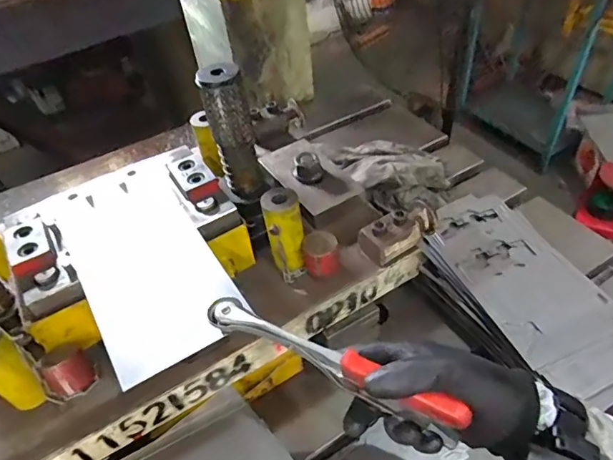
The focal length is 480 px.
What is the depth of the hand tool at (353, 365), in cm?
35.9
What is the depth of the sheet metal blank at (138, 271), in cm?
47.4
